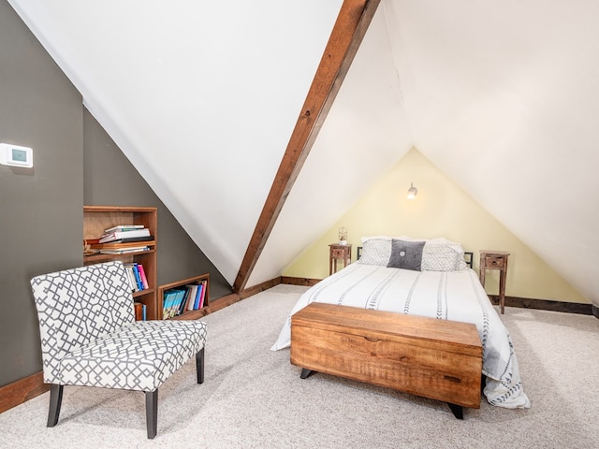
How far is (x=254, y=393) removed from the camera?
2016 millimetres

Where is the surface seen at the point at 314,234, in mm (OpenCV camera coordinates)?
(216, 138, 4578)

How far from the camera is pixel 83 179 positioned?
7.77 feet

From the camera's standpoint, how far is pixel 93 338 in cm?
181

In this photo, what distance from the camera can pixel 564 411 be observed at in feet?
6.06

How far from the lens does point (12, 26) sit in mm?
1848

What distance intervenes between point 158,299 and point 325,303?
5.12ft

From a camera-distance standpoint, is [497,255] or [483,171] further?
[497,255]

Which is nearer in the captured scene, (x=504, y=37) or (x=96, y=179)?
(x=504, y=37)

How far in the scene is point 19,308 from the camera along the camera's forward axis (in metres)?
1.88

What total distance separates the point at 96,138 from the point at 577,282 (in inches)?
185

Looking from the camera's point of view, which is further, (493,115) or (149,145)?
(149,145)

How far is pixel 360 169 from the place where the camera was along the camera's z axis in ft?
12.2

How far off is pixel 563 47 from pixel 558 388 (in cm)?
204

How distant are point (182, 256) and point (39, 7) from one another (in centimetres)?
215

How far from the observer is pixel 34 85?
6.37 feet

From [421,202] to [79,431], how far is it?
4185 mm

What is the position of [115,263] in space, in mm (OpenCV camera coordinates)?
(-1190, 251, 2113)

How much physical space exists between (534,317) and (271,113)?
3.58 meters

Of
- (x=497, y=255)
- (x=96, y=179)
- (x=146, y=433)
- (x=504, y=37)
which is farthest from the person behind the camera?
(x=497, y=255)

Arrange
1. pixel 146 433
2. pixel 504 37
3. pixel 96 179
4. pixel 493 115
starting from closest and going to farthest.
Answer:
pixel 504 37, pixel 146 433, pixel 493 115, pixel 96 179

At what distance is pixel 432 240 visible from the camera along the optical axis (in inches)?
168

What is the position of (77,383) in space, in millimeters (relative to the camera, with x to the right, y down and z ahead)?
(-1071, 769, 1574)
